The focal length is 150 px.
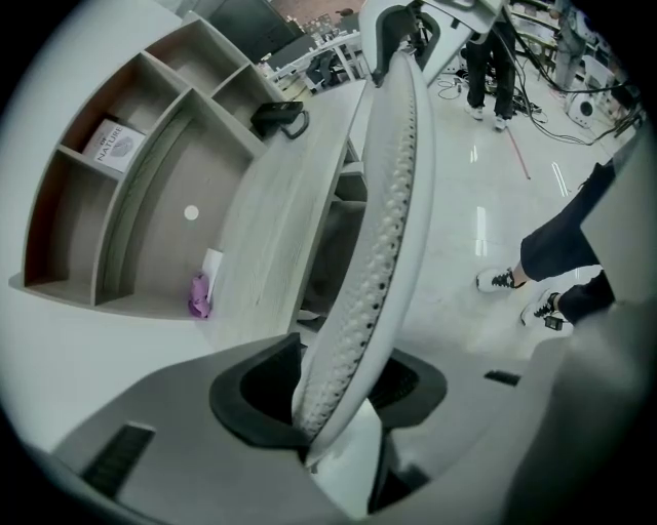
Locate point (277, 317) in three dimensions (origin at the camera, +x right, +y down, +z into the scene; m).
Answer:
(-0.091, 0.111, 0.280)

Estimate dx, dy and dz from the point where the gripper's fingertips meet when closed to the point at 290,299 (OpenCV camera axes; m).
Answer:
(-0.072, 0.021, 0.166)

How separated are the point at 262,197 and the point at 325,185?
21.1cm

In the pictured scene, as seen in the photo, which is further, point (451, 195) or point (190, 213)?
point (451, 195)

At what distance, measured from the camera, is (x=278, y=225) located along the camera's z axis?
0.341 metres

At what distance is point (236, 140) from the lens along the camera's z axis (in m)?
0.436

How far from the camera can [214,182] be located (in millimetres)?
453

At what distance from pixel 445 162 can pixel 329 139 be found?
103.6 centimetres

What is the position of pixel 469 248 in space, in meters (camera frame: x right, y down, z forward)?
(0.805, -0.063, 0.676)

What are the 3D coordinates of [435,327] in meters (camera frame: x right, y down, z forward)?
(0.585, 0.359, 0.677)

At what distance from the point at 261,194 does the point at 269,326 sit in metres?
0.360

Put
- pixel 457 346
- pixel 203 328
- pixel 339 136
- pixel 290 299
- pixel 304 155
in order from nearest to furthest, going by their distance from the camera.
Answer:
pixel 290 299 → pixel 339 136 → pixel 304 155 → pixel 203 328 → pixel 457 346

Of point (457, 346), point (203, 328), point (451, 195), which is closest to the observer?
point (203, 328)

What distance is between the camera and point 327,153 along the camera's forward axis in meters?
0.328

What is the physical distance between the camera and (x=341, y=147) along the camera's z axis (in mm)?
315

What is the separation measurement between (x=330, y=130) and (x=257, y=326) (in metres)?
0.524

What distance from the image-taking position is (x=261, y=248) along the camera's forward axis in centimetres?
35.1

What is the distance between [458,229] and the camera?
72.5 cm

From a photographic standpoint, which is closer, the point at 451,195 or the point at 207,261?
the point at 207,261

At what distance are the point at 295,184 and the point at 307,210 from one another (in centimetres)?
10.0

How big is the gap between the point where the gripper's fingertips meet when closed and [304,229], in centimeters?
22.8

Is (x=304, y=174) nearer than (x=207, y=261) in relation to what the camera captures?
Yes

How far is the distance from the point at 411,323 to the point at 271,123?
1.150 metres

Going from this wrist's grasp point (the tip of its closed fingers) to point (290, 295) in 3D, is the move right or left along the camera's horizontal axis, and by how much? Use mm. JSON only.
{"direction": "left", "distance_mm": 73}

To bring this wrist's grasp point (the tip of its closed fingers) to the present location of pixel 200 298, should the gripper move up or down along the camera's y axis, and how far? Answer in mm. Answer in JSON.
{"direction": "down", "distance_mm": 64}

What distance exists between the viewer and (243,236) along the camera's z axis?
0.403 meters

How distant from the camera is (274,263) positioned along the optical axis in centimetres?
31.8
